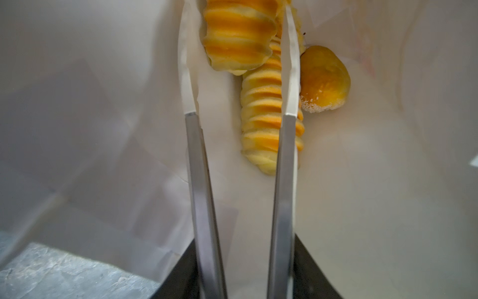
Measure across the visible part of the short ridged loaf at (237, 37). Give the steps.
Actual size ≈ 6.2 cm
Endpoints: (200, 37), (272, 37)
Apparent size = 272 - 200 = 72 px
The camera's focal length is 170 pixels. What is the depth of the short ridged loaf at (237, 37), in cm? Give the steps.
Depth = focal length * actual size / apparent size = 170 * 6.2 / 72 = 14.6 cm
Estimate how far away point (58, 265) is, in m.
0.133
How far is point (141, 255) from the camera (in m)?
0.170
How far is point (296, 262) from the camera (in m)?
0.067
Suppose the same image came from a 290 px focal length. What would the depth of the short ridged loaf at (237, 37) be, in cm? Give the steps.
Depth = focal length * actual size / apparent size = 290 * 6.2 / 72 = 25.0 cm
